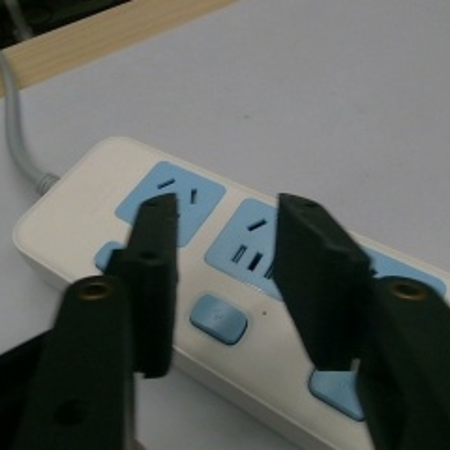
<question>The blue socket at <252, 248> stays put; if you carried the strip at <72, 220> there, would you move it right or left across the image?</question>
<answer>right</answer>
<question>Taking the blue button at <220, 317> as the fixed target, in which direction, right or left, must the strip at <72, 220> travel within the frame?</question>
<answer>right</answer>
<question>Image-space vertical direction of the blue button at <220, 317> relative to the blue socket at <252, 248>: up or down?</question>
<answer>down</answer>
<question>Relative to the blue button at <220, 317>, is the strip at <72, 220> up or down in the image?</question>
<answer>up</answer>
